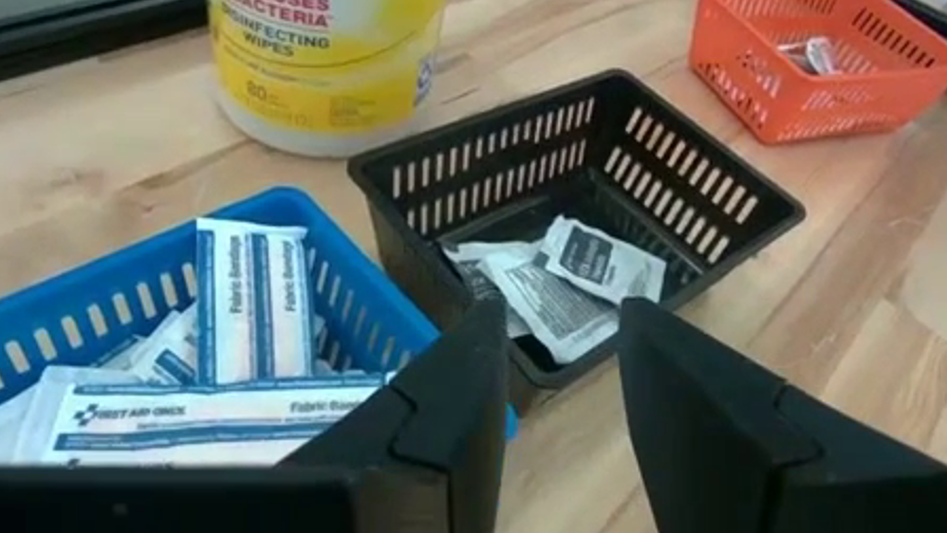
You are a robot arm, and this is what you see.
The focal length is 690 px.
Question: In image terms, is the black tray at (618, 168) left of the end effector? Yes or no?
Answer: No

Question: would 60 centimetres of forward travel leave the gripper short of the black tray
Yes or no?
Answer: No

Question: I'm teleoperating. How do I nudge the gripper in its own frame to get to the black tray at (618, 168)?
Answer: Right 4.7 centimetres / down 4.3 centimetres / forward 24.5 centimetres

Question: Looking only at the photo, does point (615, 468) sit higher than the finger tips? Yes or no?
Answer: No

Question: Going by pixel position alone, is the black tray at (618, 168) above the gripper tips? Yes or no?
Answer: Yes

